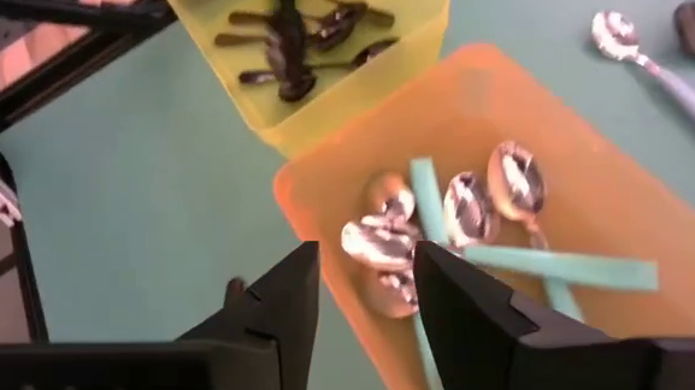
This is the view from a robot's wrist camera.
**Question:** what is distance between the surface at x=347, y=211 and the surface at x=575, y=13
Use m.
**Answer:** 0.271 metres

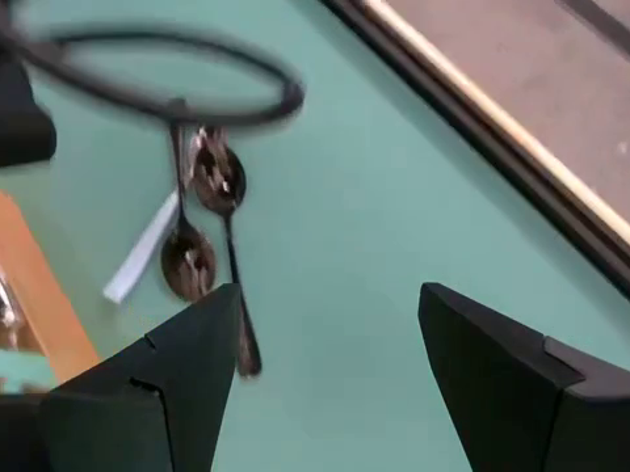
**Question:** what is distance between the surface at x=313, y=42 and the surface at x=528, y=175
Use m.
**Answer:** 0.204 metres

